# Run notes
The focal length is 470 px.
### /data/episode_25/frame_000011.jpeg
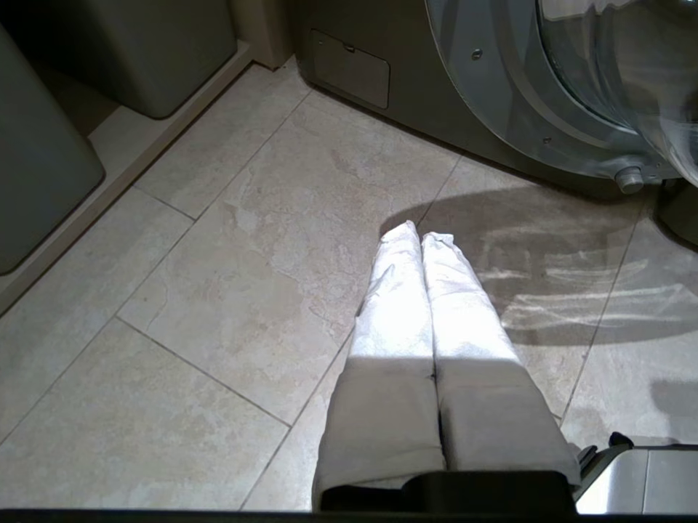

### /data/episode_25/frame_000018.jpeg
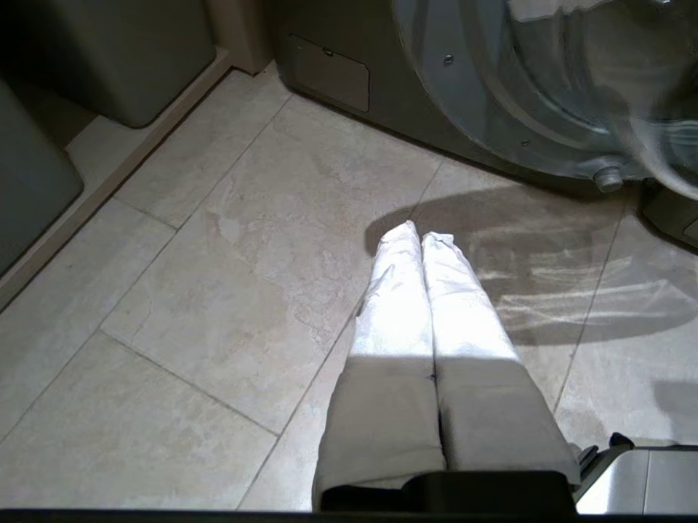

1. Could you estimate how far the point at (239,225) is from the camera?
83.3 cm.
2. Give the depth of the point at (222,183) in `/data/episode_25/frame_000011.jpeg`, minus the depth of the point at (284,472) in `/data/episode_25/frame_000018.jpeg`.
22.6 cm.
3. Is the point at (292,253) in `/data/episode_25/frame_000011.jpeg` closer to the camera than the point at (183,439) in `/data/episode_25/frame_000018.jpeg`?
No.
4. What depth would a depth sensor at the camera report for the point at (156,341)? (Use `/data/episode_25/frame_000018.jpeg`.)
74.2 cm.
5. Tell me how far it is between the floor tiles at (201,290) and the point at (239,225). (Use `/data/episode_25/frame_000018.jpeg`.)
13.2 cm.
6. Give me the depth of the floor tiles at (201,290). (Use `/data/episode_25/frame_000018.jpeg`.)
77.9 cm.
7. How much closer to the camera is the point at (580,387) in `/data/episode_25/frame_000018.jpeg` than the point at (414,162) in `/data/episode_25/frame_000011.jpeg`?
20.0 cm.
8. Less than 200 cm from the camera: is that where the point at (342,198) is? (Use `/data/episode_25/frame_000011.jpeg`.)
Yes.
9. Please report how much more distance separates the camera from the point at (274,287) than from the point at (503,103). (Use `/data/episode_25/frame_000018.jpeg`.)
38.9 cm.
